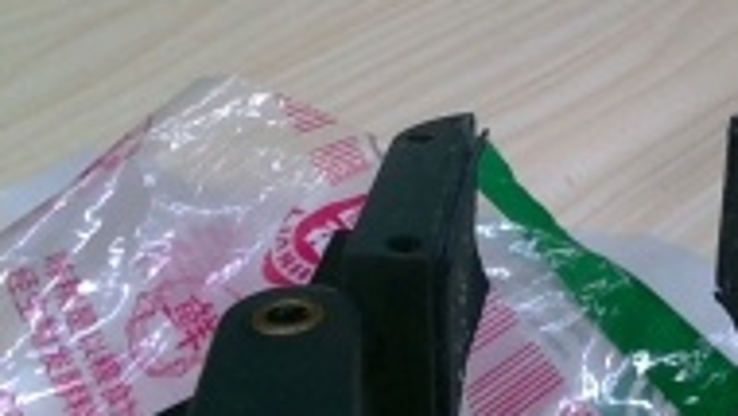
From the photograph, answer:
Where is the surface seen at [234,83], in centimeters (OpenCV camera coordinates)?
(-2.6, -2.5, 17.7)

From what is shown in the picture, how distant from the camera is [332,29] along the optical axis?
0.28m

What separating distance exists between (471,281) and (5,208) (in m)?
0.18

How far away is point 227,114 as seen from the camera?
0.17m

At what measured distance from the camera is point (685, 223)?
21.7 cm

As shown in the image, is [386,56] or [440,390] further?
[386,56]

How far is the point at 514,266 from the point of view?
149 millimetres

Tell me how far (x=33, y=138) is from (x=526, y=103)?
0.14 metres

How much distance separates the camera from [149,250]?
161 millimetres

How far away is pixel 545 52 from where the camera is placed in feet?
0.87

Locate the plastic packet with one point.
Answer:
(203, 320)

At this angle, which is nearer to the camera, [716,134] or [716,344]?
[716,344]

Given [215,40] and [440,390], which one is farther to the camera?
[215,40]

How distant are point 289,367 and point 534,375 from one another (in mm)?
80

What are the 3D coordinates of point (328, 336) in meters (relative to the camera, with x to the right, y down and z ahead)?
(-0.003, 0.011, 0.073)

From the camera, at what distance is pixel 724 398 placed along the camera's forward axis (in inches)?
4.89

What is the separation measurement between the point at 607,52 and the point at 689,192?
0.200 ft

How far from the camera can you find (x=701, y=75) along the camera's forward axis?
0.25 meters
